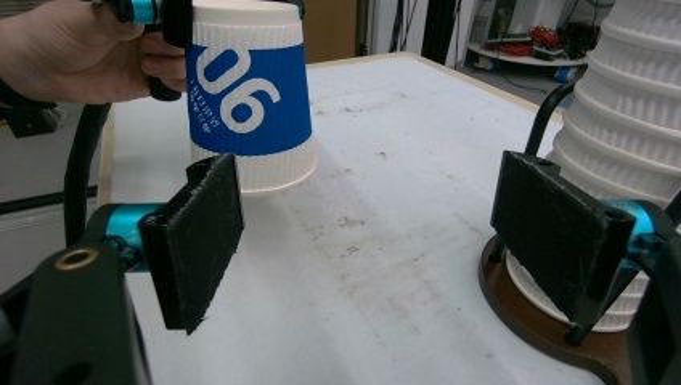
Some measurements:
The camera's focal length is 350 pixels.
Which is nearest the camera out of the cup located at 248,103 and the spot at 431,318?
the cup located at 248,103

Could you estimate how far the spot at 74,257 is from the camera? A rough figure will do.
approximately 6 cm

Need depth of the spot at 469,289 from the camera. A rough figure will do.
approximately 23 cm

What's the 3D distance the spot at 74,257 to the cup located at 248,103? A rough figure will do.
approximately 13 cm

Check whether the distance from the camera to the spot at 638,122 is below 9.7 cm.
no

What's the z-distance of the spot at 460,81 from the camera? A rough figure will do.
approximately 58 cm

